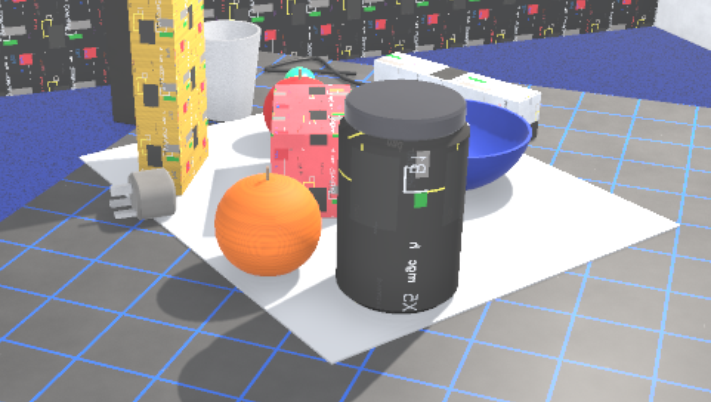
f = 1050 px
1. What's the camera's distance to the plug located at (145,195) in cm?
That's 85 cm.
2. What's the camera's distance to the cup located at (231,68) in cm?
That's 104 cm.
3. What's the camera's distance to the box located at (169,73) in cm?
That's 86 cm.
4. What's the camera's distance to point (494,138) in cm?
That's 98 cm.
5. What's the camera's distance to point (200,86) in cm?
That's 93 cm.
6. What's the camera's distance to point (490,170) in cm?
That's 89 cm.
